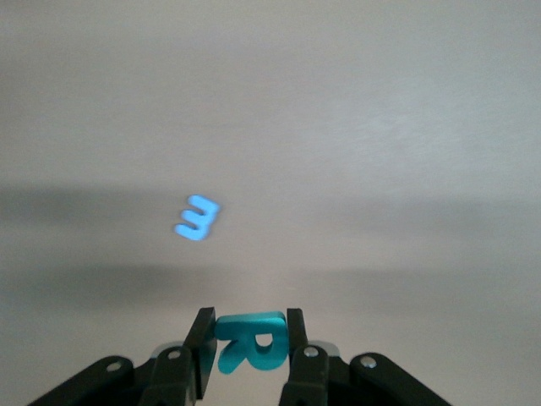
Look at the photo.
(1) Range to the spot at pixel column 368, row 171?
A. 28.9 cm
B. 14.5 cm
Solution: A
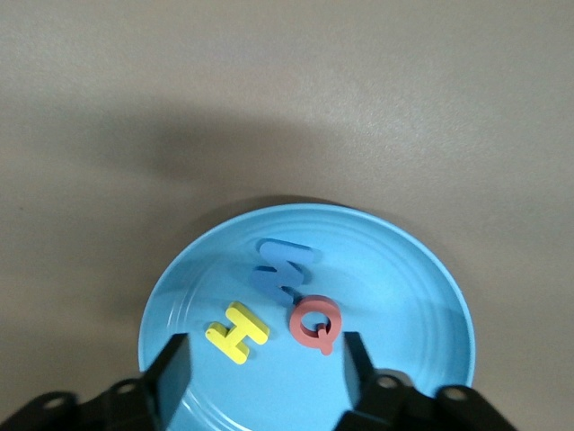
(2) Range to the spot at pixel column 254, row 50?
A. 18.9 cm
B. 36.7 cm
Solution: A
